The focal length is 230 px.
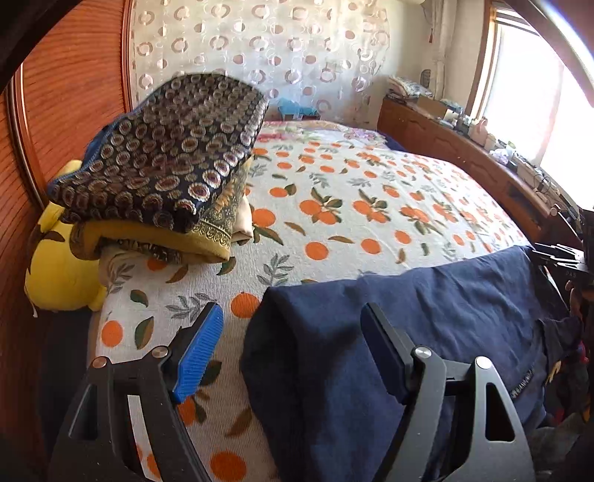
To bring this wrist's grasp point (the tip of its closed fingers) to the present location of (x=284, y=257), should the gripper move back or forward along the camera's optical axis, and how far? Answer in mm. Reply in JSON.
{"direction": "forward", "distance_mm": 64}

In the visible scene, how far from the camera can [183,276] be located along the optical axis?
0.170 m

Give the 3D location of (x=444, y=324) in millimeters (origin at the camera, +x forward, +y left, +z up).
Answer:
(144, -120, -58)

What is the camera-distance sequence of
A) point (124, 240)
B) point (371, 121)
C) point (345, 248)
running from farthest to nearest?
point (371, 121)
point (345, 248)
point (124, 240)

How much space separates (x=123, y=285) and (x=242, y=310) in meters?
0.105

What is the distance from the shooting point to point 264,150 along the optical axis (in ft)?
1.102

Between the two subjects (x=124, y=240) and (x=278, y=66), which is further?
(x=278, y=66)

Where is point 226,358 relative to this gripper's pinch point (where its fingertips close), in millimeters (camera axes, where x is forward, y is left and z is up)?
(2, 42, -35)

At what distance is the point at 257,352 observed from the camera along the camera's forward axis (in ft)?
0.420

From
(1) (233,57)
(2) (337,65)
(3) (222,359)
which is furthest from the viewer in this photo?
(2) (337,65)

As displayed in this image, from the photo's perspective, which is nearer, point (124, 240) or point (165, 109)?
point (124, 240)

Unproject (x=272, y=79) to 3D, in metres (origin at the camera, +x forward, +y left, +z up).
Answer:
(1.564, 0.161, 1.459)

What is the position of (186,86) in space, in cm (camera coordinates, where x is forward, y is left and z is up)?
(24.8, 15.4, 24.0)

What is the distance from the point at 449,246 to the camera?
0.233 meters

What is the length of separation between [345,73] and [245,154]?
6.965 feet

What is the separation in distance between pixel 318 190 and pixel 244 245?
0.408ft

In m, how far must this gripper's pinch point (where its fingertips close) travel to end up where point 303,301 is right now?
0.011

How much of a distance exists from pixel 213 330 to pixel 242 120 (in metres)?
0.229

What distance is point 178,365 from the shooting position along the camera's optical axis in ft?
0.217

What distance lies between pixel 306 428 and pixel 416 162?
49.4 cm

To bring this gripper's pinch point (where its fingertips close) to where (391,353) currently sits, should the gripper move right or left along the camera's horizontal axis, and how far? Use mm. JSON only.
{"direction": "right", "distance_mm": 38}

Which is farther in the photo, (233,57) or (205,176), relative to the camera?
(233,57)

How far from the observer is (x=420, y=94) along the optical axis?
1455mm

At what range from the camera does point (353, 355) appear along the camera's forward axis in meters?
0.114

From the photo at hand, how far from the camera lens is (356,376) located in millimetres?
108

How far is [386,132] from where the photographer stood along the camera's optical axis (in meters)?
1.933

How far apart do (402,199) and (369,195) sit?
55 mm
